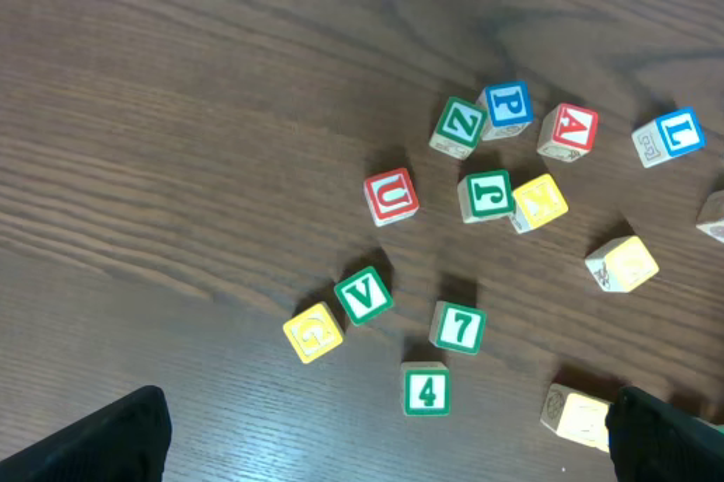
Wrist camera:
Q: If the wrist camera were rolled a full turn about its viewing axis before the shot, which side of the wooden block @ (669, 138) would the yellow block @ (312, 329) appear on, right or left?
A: left
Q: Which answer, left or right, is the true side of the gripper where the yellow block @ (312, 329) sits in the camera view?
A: left
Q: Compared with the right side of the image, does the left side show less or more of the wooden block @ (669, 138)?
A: less
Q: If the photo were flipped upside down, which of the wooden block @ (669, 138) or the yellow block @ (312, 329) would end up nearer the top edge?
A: the yellow block
